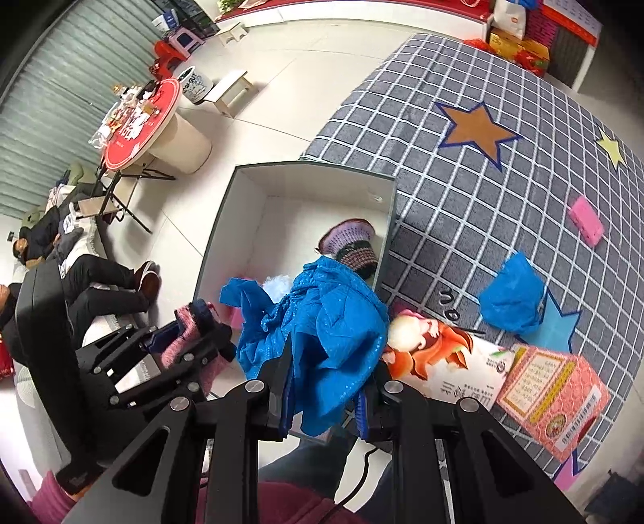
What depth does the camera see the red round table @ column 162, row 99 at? The red round table @ column 162, row 99 has a depth from the camera of 876 mm.
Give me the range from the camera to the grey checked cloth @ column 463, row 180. From where the picture was taken, the grey checked cloth @ column 463, row 180 is about 297 mm away.
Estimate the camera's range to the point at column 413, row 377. The point at column 413, row 377 has a depth from the camera of 225 mm.
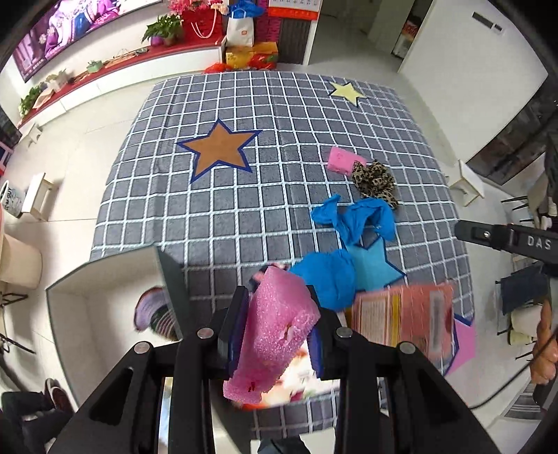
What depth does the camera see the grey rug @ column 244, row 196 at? The grey rug @ column 244, row 196 has a depth from the camera of 334 mm.
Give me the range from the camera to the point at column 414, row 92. From where the picture was taken, the point at column 414, row 92 is about 1470 mm away.
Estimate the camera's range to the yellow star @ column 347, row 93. The yellow star @ column 347, row 93 has a depth from the camera of 458 mm.
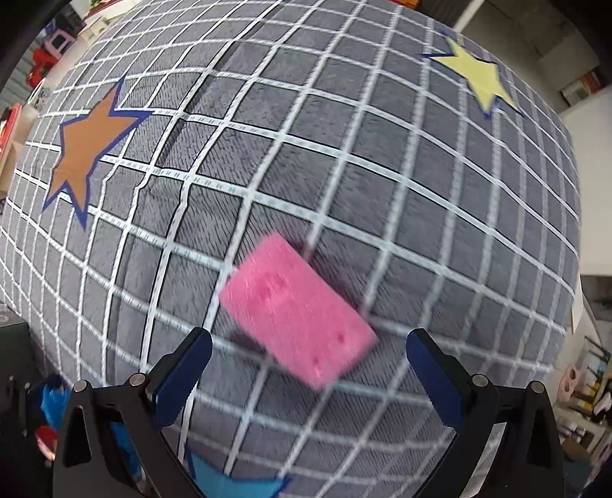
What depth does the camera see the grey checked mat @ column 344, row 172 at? The grey checked mat @ column 344, row 172 has a depth from the camera of 129 mm.
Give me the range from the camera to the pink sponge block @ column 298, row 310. From where the picture was taken, the pink sponge block @ column 298, row 310 is about 109 mm away.
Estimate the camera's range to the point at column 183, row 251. The point at column 183, row 251 has a depth from the camera of 125 mm.
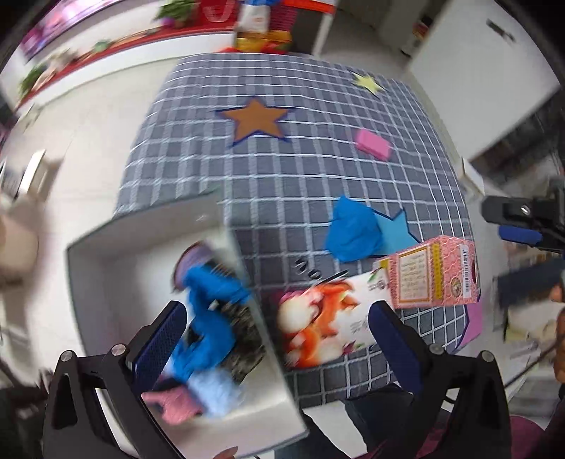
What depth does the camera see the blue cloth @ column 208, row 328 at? The blue cloth @ column 208, row 328 has a depth from the camera of 183 mm.
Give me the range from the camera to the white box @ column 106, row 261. From where the picture was taken, the white box @ column 106, row 261 is about 245 mm away.
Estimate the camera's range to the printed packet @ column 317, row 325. The printed packet @ column 317, row 325 has a depth from the camera of 223 mm.
